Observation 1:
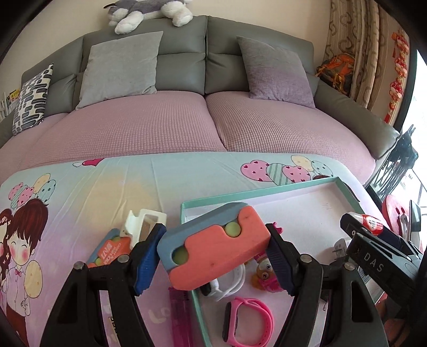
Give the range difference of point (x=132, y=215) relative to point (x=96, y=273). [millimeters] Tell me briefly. By about 101 millimeters.
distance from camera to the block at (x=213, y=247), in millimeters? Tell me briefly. Looks like 94 millimeters.
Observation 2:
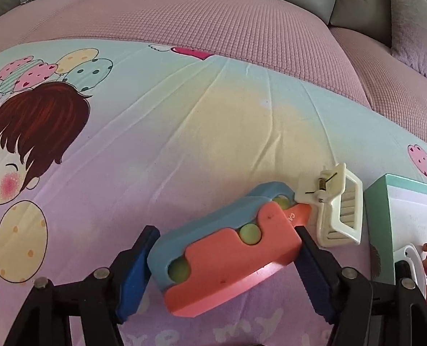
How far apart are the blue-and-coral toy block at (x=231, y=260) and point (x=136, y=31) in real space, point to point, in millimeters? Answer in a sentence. I'd say 349 millimeters.
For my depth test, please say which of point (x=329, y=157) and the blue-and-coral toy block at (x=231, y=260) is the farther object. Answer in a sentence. The more distant is point (x=329, y=157).
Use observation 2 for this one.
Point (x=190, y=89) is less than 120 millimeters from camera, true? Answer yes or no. No.
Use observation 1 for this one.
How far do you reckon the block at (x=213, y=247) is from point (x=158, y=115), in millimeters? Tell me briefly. Around 447 millimeters.
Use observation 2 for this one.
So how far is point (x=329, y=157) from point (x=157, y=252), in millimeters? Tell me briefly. 160 millimeters
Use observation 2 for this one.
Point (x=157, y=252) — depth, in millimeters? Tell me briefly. 95 millimeters.
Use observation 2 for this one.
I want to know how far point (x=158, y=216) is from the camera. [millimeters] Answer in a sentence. I'd estimate 136 millimeters.
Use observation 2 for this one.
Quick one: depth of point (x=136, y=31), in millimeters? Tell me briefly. Roughly 283 millimeters from the viewpoint.
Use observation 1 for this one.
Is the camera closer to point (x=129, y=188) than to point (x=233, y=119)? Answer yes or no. Yes.
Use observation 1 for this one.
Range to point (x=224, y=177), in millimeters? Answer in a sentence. It's roughly 272 millimeters from the lens.
